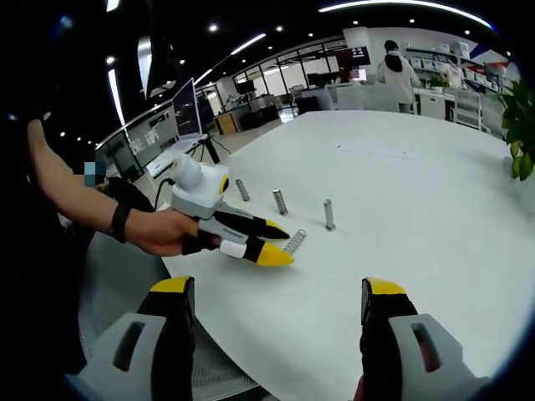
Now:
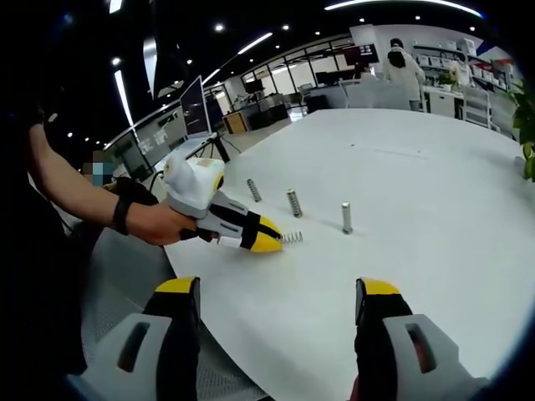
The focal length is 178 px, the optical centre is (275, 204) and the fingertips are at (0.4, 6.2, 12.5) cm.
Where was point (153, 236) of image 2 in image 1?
[152, 242]
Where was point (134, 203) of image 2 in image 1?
[133, 209]
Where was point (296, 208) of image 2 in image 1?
[281, 206]
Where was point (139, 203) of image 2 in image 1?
[138, 210]
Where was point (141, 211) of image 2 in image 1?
[141, 218]
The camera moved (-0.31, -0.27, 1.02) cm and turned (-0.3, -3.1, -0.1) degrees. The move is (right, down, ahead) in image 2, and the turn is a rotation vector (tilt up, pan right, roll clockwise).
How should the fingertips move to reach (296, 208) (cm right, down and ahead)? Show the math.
Same point in image 1: (281, 206)
Lens distortion: small
Without the rotation = (281, 206) rotated by (0.3, 3.1, 0.1) degrees = (291, 205)
Shift in x = 291 - 296 = -5 px, too small to triangulate
Depth ≈ 32.3 cm
Right of the camera = (x - centre x) · depth / focal length = (296 - 275) · 32.3 / 178 = 3.8 cm
Down from the camera = (y - centre y) · depth / focal length = (208 - 204) · 32.3 / 178 = 0.7 cm
From the fingertips = (right, down, depth) - fingertips = (3.8, 0.7, 32.3) - (0.4, 6.2, 12.5) = (3.4, -5.5, 19.8) cm
If I closed now, would that point be between the fingertips? no
